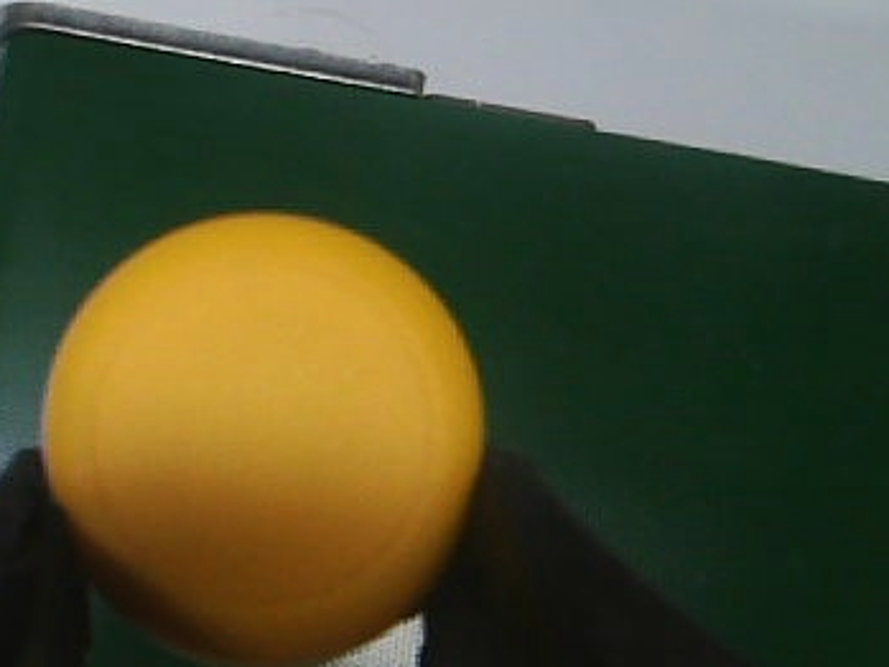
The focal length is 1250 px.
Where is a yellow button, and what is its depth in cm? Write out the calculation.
Location: (266, 403)
Opposite edges: (177, 233), (359, 642)
Span in the image = √((359 - 177)² + (642 - 233)²) = 448 px
Actual span ≈ 4.2 cm
Distance = focal length · actual span / span in the image = 1250 · 4.2 / 448 = 11.7 cm
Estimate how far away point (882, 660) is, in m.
0.218
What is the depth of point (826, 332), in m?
0.235
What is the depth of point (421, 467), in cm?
11.0
